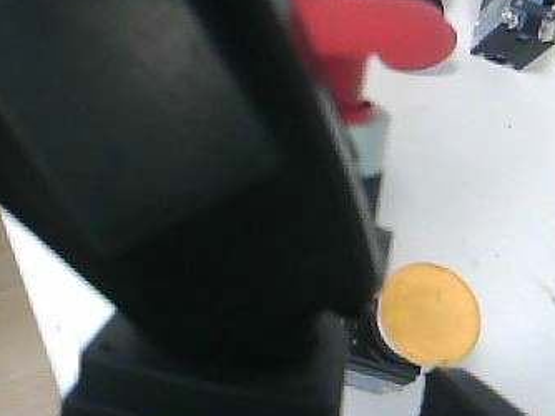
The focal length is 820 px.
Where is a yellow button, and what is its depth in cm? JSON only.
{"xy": [426, 307], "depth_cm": 29.3}
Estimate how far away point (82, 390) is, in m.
0.083
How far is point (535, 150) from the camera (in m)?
0.420
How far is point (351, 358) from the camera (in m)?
0.336
